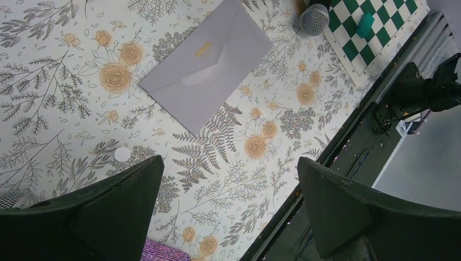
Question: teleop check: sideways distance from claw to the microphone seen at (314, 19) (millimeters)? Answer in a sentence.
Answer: The TCP must translate sideways to align with the microphone seen at (314, 19), by 147 mm to the right.

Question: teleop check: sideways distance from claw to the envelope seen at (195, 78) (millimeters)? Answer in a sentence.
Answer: The TCP must translate sideways to align with the envelope seen at (195, 78), by 53 mm to the left.

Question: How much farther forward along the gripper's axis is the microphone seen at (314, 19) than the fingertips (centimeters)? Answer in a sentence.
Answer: Counting only the direction the gripper points, the microphone seen at (314, 19) is ahead of the jaw tips by 33.2 cm.

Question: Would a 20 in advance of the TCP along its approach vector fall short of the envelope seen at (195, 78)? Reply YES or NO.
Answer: NO

